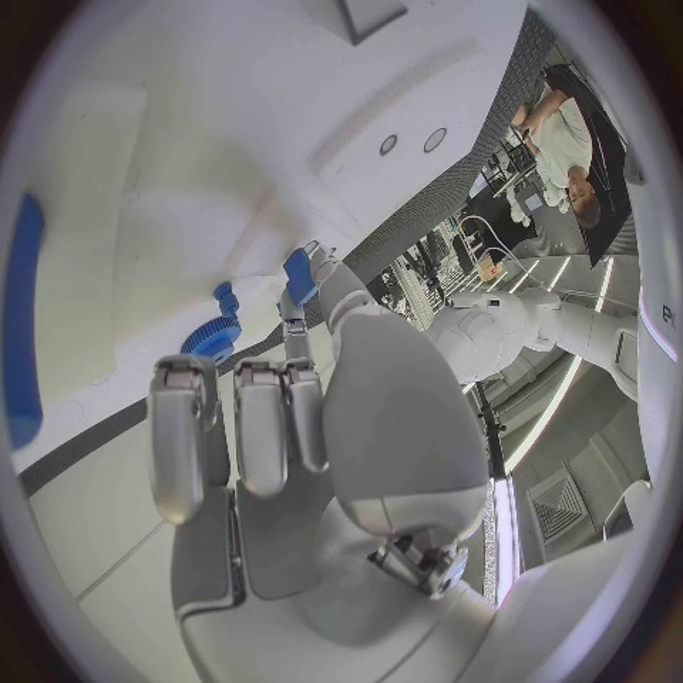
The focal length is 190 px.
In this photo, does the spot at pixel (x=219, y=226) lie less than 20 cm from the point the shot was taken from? yes
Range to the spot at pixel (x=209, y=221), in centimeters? 7.1 cm
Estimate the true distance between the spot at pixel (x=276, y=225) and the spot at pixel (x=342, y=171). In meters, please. 0.048 m
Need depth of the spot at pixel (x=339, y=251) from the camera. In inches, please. 8.2 in
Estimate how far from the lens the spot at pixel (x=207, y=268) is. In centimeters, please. 9.4 cm
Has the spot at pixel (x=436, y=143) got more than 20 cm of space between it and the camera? no
